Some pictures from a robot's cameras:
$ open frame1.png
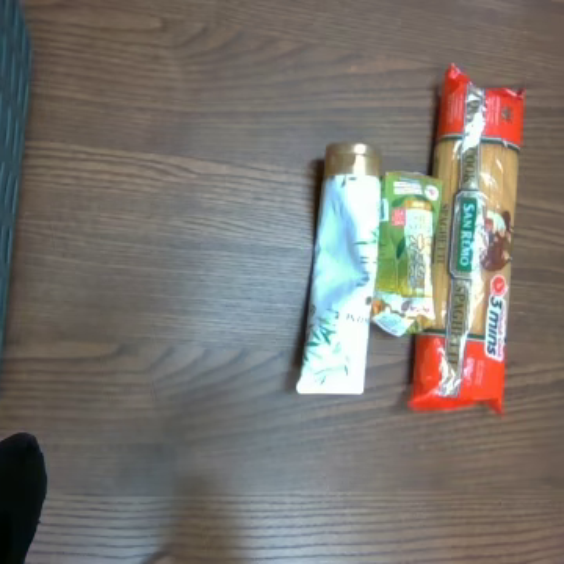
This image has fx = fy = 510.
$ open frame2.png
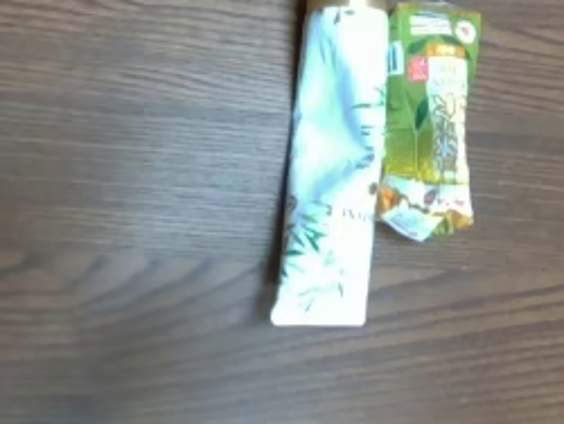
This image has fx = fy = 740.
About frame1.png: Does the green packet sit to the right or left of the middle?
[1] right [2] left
1
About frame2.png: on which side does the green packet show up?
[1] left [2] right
2
